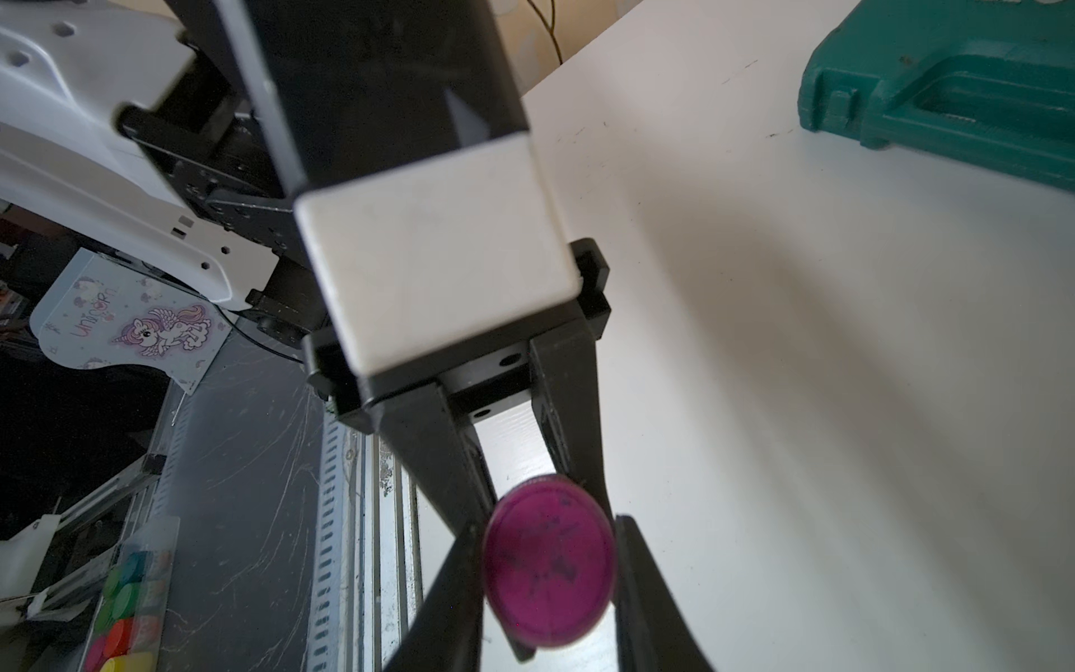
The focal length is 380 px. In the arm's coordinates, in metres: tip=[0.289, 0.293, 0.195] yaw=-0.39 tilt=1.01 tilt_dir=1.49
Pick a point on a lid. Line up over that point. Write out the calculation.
Lid: pixel (550, 542)
Going straight down, the gripper lands at: (545, 545)
Gap right in the image ~ 0.003 m
Gap up in the image ~ 0.000 m
Image right, in the arm's axes = (cos(yaw), sin(yaw)) = (cos(-0.39), sin(-0.39)) = (0.925, -0.380)
Image up, in the arm's axes = (-sin(yaw), cos(yaw)) = (0.380, 0.925)
Move = gap right * image right + gap up * image up = 0.003 * (0.925, -0.380) + 0.000 * (0.380, 0.925) = (0.003, -0.001) m
New position = tip + move = (0.289, 0.293) + (0.003, -0.001) = (0.292, 0.292) m
Distance to move = sqrt(0.003**2 + (-0.001)**2) = 0.003 m
Lined up already (within 0.02 m)? 0.003 < 0.02, so yes
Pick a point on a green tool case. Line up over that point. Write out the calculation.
Green tool case: pixel (949, 78)
Going straight down, the gripper lands at: (545, 545)
Gap right in the image ~ 0.214 m
Gap up in the image ~ 0.245 m
Image right, in the arm's axes = (cos(yaw), sin(yaw)) = (cos(-0.39), sin(-0.39)) = (0.925, -0.380)
Image up, in the arm's axes = (-sin(yaw), cos(yaw)) = (0.380, 0.925)
Move = gap right * image right + gap up * image up = 0.214 * (0.925, -0.380) + 0.245 * (0.380, 0.925) = (0.291, 0.145) m
New position = tip + move = (0.289, 0.293) + (0.291, 0.145) = (0.580, 0.438) m
Distance to move = sqrt(0.291**2 + 0.145**2) = 0.325 m
Lined up already (within 0.02 m)? 0.325 >= 0.02, so no
